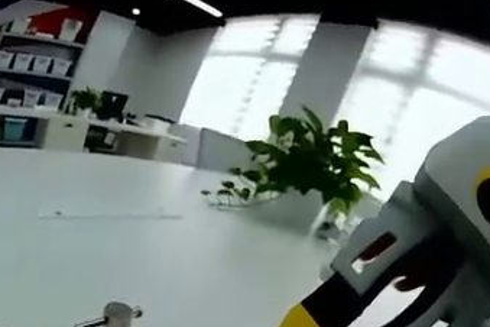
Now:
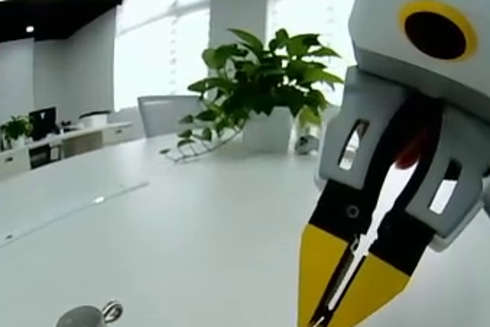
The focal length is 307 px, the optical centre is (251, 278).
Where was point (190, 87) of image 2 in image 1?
[248, 142]
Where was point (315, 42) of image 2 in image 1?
[367, 143]
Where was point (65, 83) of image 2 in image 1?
[146, 77]
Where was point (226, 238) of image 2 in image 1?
[224, 290]
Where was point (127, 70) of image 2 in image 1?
[204, 91]
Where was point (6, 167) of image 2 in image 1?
[63, 131]
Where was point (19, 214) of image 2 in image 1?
[70, 195]
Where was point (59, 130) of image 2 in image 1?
[123, 120]
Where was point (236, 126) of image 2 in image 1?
[273, 193]
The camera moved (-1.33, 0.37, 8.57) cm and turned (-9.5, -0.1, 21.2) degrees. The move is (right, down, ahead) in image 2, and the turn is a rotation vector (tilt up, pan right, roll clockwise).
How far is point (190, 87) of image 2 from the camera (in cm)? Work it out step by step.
In image 1: (248, 142)
Lens distortion: too large to triangulate
Depth by eye ≈ 69.2 cm
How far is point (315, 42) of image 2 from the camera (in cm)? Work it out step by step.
In image 1: (367, 143)
Lens distortion: too large to triangulate
Depth by eye ≈ 59.5 cm
